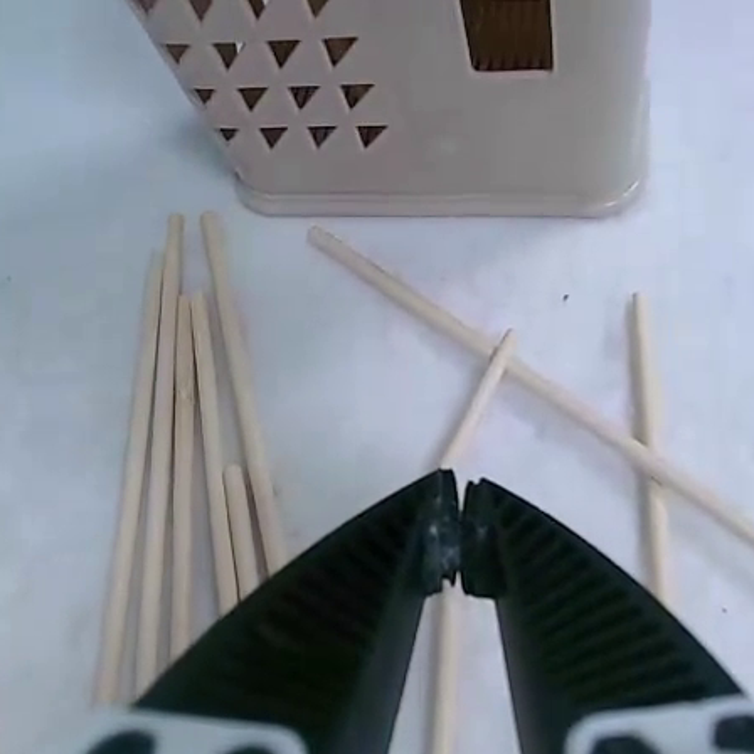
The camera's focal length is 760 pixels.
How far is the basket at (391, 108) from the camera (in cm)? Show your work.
Physical size ≈ 13.7 cm
Edges: (197, 107), (647, 107)
Size in pixels = 647 − 197 = 450 px
Depth = focal length × physical size ÷ size in pixels = 760 × 13.7 ÷ 450 = 23.1 cm
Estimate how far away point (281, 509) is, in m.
0.226
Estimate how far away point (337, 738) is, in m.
0.079
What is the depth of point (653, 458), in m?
0.214
